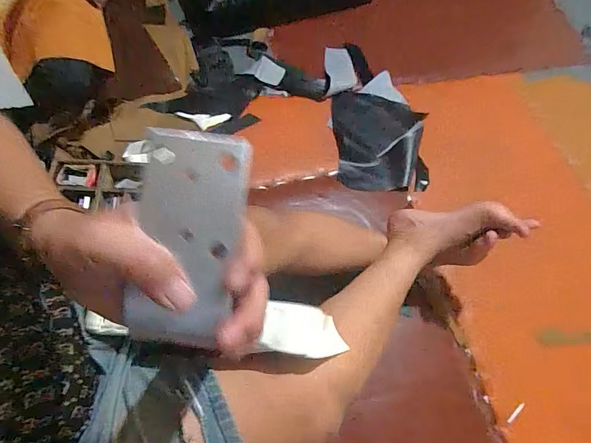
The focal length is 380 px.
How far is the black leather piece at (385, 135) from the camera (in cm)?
95.9
